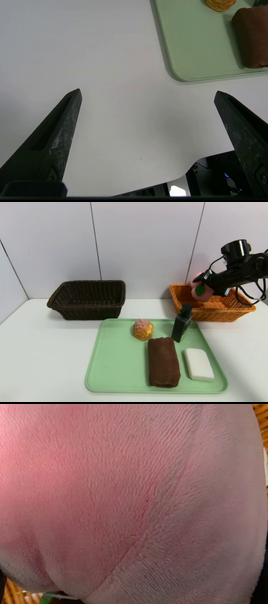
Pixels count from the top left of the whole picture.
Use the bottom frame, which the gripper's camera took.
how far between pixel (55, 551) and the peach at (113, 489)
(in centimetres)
2.0 centimetres
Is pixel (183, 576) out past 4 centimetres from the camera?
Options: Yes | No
Yes
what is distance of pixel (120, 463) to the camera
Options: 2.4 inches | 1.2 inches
2.4 inches
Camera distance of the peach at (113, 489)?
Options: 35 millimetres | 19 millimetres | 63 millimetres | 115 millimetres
63 millimetres
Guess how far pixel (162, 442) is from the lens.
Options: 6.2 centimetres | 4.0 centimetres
6.2 centimetres
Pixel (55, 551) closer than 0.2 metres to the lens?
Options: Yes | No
Yes
